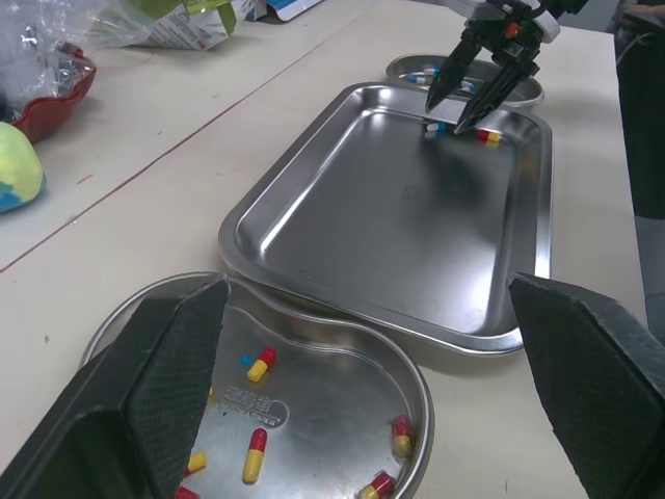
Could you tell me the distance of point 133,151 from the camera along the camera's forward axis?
37.2 centimetres

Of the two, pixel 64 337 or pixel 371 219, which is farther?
pixel 371 219

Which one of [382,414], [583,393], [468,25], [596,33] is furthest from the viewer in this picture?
[596,33]

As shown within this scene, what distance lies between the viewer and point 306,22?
0.651m

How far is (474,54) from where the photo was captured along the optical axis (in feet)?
1.235

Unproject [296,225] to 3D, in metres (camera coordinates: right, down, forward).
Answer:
(-0.029, -0.021, 0.312)

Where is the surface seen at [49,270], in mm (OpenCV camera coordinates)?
(-190, 11, 268)

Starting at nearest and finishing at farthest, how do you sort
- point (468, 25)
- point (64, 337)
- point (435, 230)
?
1. point (64, 337)
2. point (435, 230)
3. point (468, 25)

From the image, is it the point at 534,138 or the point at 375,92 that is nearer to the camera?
the point at 534,138

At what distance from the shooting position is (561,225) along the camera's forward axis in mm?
317

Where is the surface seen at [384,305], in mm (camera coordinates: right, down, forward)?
(31, 33, 260)

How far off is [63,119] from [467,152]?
37.8cm

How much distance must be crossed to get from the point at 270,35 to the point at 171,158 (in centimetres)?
33.5

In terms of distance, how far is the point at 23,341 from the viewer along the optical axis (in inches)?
9.04

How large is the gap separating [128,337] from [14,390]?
202 millimetres

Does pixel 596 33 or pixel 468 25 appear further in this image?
pixel 596 33

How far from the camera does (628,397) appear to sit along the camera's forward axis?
2.44 inches

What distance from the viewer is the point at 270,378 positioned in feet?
0.731

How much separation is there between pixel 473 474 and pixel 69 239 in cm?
29.5

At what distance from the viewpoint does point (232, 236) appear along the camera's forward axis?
0.268m

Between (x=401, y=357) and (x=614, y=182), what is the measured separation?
288mm

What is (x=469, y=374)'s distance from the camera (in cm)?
22.3
